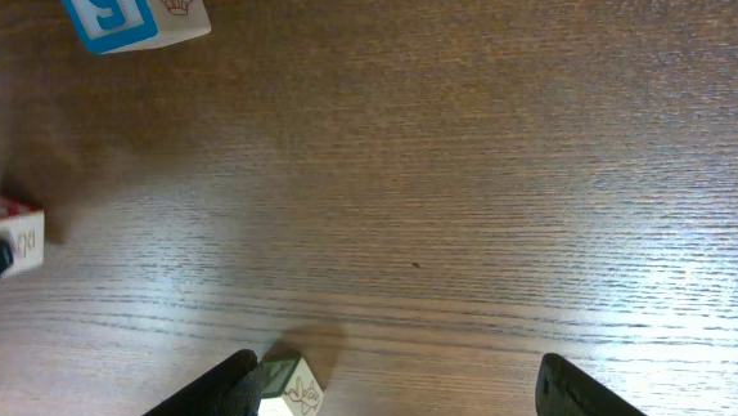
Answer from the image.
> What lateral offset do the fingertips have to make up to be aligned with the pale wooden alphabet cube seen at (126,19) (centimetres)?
8.6 centimetres left
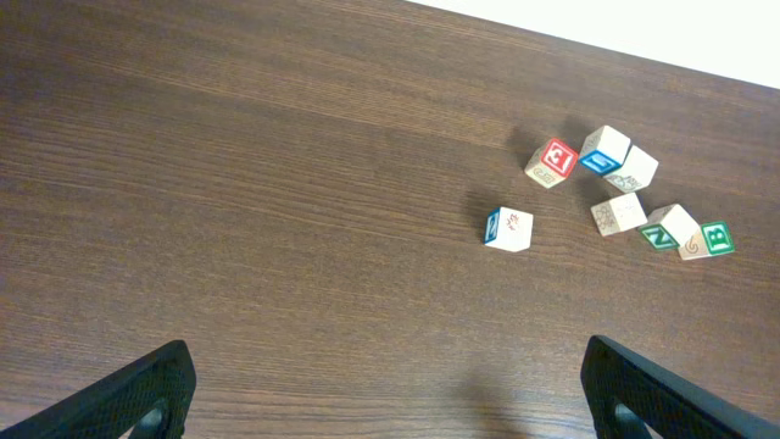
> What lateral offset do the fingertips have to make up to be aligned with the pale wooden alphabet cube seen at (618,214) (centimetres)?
21.1 centimetres right
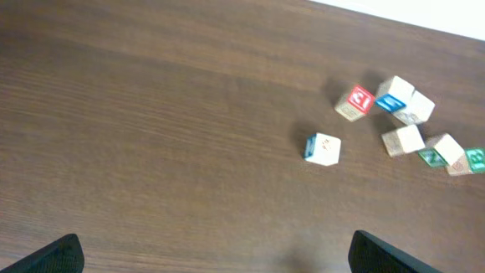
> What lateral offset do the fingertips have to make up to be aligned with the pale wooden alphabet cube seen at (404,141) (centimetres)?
24.0 centimetres right
